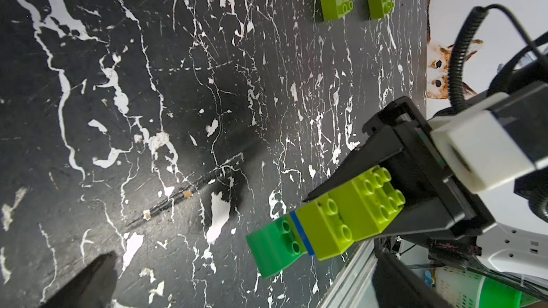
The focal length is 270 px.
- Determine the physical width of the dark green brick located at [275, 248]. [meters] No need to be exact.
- about 0.03 meters
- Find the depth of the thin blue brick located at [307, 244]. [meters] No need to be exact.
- about 0.17 meters
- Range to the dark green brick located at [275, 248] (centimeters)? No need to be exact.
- about 18 centimeters
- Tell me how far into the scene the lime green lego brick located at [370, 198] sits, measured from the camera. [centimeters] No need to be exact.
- about 17 centimeters
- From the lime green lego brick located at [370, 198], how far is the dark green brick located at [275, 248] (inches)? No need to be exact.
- about 3 inches
